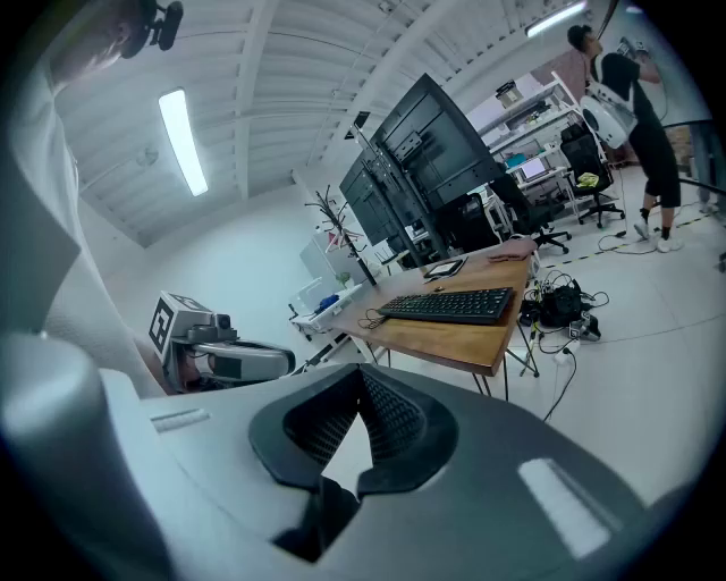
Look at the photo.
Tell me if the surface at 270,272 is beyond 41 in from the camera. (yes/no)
yes
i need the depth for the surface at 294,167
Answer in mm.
Estimated at 2445 mm.
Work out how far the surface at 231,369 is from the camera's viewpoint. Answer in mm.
Estimated at 131 mm.
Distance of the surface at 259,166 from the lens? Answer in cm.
Estimated at 194.2 cm.
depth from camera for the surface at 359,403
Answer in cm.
It's 9.9 cm away.
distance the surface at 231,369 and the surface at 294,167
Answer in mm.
Looks like 3280 mm.
